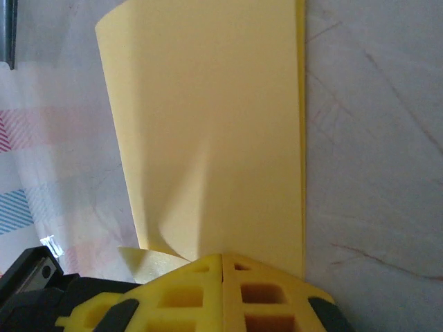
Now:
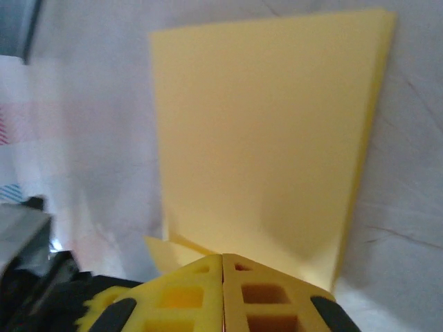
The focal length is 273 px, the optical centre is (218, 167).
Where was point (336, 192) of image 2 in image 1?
[294, 199]
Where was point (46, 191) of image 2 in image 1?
[42, 197]
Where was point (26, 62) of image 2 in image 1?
[13, 67]
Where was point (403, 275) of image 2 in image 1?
[376, 305]
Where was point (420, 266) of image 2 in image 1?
[396, 295]
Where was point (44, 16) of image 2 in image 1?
[19, 17]
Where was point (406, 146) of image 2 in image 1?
[369, 139]
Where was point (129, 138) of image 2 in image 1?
[98, 141]
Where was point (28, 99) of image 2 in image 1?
[18, 104]
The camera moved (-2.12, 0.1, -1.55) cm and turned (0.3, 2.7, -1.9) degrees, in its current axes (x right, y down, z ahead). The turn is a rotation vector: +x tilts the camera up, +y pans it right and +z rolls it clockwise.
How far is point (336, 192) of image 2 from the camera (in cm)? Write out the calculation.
Same point in image 1: (294, 199)
Lens distortion: small
Without the rotation = (294, 199) rotated by (-0.3, -2.7, 1.9) degrees = (279, 202)
Parallax in x = 279 - 336 = -57 px
Pixels from centre = 279 - 218 = 61 px
Depth = (focal length · move right - pixels from centre · move ahead) / parallax = (273 · (-2.12) - 61 · (-1.55)) / (-57) = (-578.76 - (-94.55)) / (-57) = -484.21 / (-57) = 8.5 cm
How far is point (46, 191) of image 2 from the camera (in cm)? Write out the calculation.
Same point in image 1: (42, 197)
Lens distortion: small
Without the rotation = (42, 197) rotated by (-0.3, -2.7, 1.9) degrees = (22, 193)
Parallax in x = 22 - 46 = -24 px
Pixels from centre = 22 - 218 = -196 px
Depth = (focal length · move right - pixels from centre · move ahead) / parallax = (273 · (-2.12) - (-196) · (-1.55)) / (-24) = (-578.76 - 303.8) / (-24) = -882.56 / (-24) = 36.8 cm
